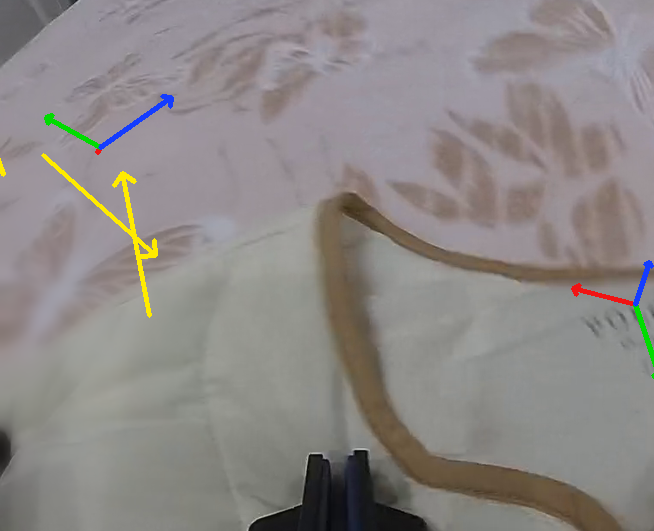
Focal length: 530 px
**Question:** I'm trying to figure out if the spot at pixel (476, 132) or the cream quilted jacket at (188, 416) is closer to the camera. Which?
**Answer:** The cream quilted jacket at (188, 416)

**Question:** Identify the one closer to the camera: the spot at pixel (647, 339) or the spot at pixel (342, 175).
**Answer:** The spot at pixel (647, 339)

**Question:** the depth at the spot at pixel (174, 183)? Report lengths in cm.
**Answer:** 22.8 cm

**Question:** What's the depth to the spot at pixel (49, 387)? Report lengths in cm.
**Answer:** 15.9 cm

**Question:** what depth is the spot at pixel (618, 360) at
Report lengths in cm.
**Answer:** 11.0 cm

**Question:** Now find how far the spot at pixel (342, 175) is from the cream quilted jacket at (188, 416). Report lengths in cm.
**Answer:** 10.5 cm

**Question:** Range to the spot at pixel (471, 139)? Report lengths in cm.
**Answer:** 19.0 cm

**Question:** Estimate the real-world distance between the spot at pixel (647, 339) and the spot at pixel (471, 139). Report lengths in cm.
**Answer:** 10.4 cm

